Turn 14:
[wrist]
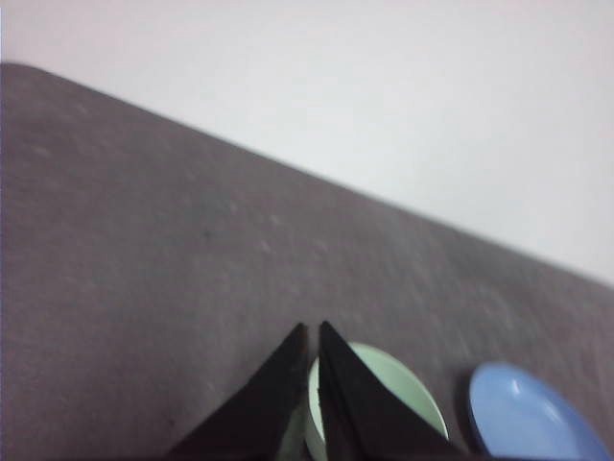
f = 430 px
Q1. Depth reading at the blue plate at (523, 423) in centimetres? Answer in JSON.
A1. {"result_cm": 52.6}

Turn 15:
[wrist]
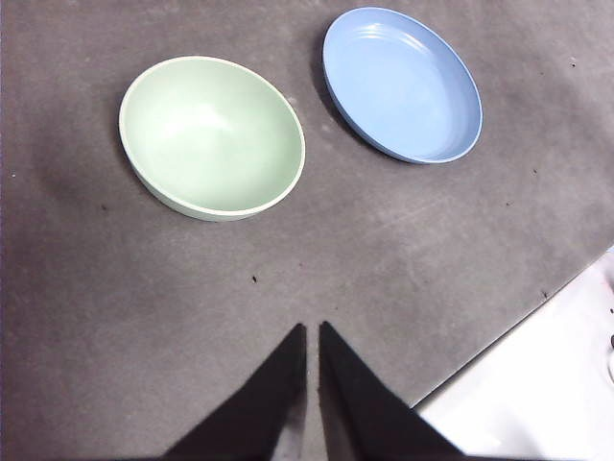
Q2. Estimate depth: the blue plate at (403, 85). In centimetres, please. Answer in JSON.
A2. {"result_cm": 50.4}

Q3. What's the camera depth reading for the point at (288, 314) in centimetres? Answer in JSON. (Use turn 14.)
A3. {"result_cm": 49.1}

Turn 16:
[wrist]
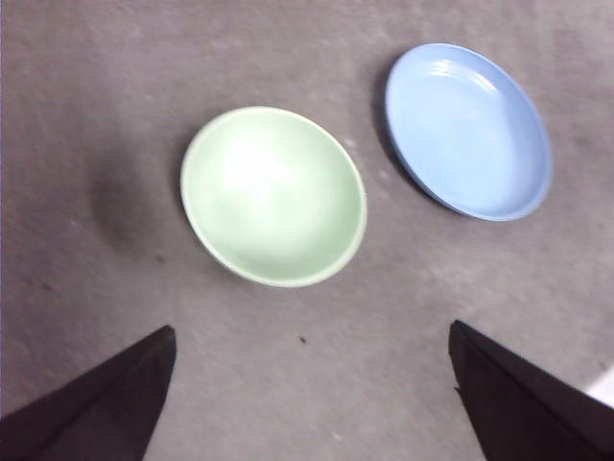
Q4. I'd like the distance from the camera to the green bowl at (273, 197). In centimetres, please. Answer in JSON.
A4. {"result_cm": 36.4}

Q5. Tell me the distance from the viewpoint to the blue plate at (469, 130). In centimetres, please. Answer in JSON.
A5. {"result_cm": 47.7}

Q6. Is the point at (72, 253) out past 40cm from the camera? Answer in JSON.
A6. {"result": false}

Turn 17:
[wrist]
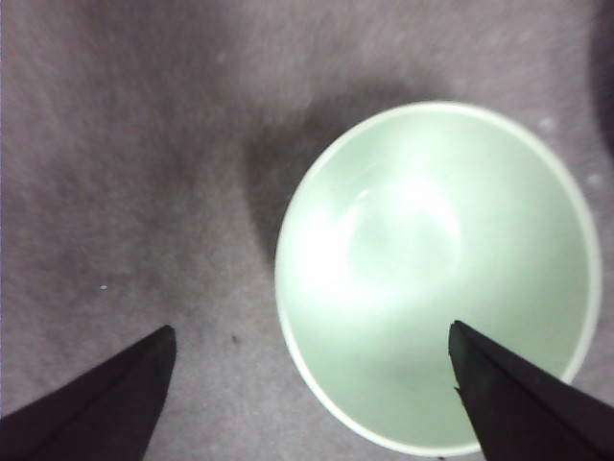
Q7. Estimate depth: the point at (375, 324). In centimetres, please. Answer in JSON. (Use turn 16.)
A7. {"result_cm": 37.1}

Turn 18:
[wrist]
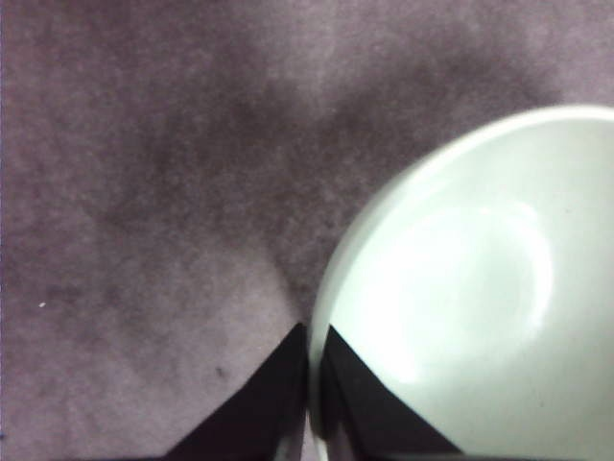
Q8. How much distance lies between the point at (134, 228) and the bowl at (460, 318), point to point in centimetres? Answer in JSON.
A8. {"result_cm": 11.8}

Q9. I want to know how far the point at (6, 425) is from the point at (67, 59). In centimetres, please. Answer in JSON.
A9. {"result_cm": 12.3}

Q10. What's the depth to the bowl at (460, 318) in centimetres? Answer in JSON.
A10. {"result_cm": 15.5}

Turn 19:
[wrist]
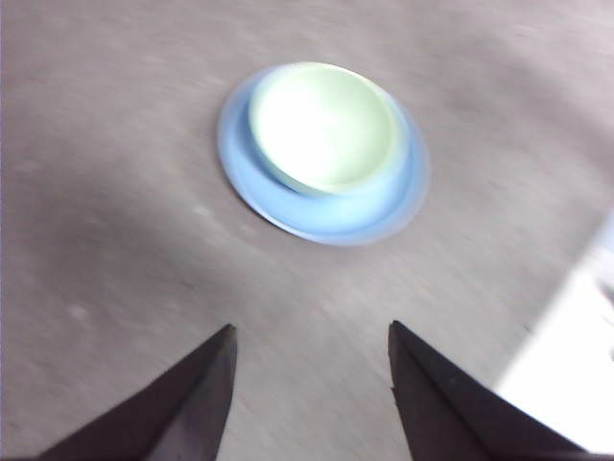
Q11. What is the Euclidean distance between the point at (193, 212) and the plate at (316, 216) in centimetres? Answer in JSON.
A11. {"result_cm": 11.4}

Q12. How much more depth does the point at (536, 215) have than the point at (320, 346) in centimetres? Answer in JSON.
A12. {"result_cm": 12.0}

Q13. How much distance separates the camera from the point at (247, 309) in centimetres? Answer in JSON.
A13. {"result_cm": 37.0}

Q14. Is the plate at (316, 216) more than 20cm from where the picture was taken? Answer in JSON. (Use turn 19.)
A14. {"result": true}

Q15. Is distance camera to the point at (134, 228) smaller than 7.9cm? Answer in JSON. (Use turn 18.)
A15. {"result": false}

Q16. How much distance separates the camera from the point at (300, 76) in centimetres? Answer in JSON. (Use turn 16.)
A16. {"result_cm": 42.3}

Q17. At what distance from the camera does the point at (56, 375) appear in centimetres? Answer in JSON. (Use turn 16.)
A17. {"result_cm": 27.8}

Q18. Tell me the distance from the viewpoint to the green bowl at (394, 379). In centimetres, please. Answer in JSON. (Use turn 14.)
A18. {"result_cm": 42.6}

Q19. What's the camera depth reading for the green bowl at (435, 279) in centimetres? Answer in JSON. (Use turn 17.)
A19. {"result_cm": 21.9}

